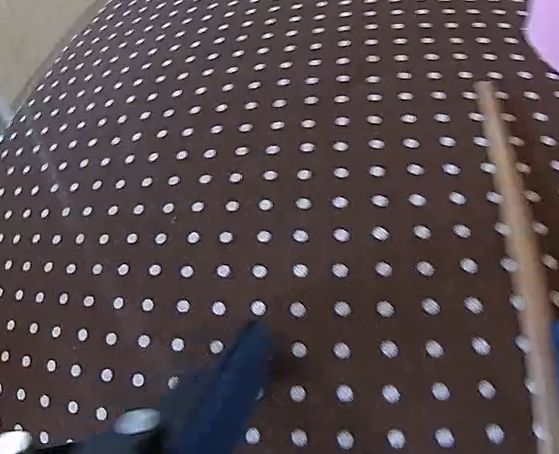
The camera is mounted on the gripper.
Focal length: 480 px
real distance pixel (313,375) to pixel (481,25)	16 centimetres
depth of pixel (481,25)	18 centimetres
Euclidean distance pixel (225,249) to pixel (63,255)	6 centimetres
